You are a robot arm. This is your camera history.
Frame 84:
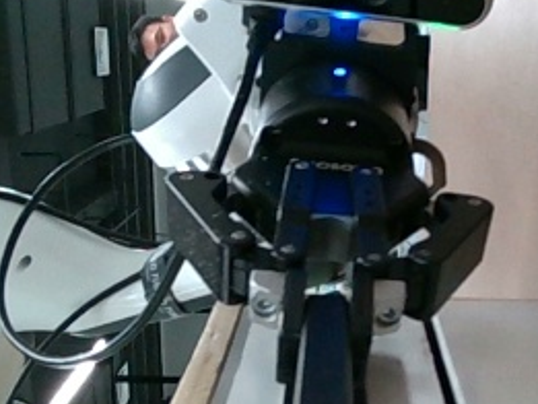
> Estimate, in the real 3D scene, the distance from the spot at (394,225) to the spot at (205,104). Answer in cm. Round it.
about 18 cm
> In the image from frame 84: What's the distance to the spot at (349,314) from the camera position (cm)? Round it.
about 23 cm
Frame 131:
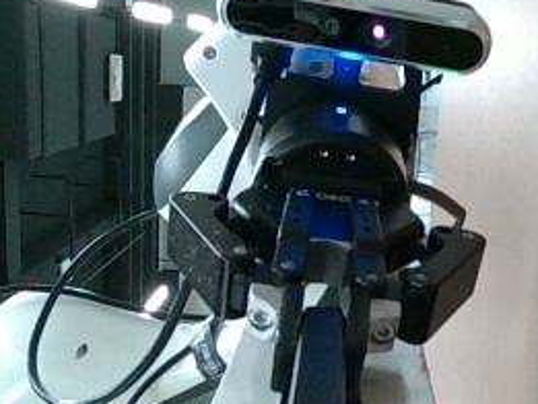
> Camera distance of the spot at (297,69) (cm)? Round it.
about 32 cm
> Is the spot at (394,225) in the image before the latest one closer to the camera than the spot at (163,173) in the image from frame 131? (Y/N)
Y
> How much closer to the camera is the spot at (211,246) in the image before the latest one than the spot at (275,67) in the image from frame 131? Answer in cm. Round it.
7 cm
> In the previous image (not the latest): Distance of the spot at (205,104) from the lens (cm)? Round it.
about 43 cm
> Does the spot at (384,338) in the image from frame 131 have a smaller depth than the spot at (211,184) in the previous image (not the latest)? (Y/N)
Y
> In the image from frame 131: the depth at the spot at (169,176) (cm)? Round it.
about 47 cm
